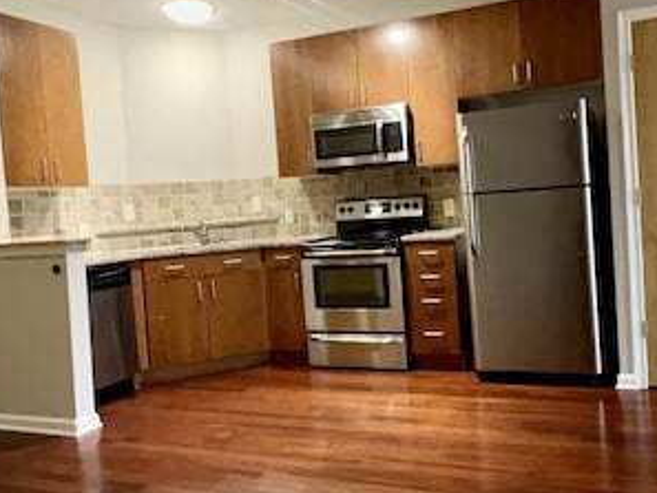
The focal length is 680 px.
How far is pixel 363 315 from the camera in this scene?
14.7 feet

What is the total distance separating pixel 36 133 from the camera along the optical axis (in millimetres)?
4130

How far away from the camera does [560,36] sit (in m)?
3.98

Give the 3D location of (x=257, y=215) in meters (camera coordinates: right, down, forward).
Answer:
(-0.54, -0.25, 5.50)

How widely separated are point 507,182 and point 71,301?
94.7 inches

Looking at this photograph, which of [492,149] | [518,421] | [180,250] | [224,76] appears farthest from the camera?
[224,76]

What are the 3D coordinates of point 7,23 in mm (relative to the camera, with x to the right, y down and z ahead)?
(-1767, -1250, 3961)

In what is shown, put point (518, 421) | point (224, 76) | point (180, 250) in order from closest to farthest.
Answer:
point (518, 421) < point (180, 250) < point (224, 76)

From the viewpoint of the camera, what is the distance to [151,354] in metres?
4.49

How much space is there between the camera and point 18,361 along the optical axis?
3.79m

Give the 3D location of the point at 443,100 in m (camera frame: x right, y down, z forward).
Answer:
(0.77, -0.97, 4.42)

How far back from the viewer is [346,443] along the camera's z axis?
3.15 m

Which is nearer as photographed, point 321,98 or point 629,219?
point 629,219

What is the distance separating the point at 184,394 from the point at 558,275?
235 cm

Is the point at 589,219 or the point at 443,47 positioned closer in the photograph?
the point at 589,219

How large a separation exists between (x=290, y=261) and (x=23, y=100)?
6.24ft

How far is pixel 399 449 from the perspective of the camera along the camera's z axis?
9.83 feet

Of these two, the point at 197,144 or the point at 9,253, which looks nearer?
the point at 9,253

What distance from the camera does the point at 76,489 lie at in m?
2.89

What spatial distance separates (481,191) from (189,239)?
8.05ft

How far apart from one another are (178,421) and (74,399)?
525mm

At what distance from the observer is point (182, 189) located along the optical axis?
5361 millimetres

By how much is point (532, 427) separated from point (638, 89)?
1790 millimetres
